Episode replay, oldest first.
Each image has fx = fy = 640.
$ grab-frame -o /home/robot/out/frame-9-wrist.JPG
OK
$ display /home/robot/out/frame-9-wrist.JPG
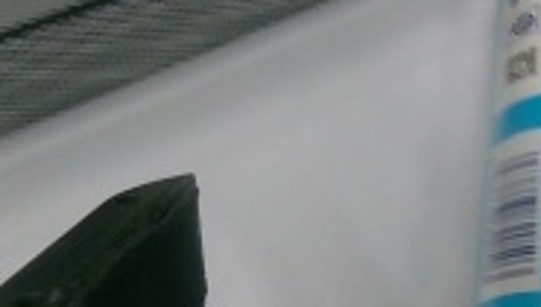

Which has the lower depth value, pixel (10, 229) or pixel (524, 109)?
pixel (524, 109)
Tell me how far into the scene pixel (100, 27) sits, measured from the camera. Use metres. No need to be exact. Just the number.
0.26
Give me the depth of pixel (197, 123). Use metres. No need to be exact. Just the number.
0.29
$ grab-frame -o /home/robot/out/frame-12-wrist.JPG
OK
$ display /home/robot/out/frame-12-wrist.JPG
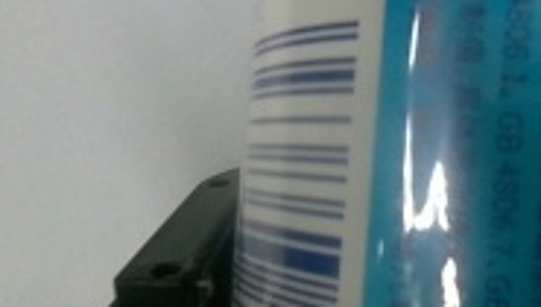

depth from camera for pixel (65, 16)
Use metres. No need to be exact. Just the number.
0.12
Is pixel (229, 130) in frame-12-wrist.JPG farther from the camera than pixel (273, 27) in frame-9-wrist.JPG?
no
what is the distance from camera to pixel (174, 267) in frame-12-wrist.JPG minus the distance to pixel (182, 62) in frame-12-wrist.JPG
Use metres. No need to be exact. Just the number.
-0.04
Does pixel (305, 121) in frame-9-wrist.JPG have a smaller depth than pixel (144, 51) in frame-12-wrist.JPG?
no
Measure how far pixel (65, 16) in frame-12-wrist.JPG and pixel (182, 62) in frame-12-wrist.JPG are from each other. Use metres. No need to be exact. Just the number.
0.02
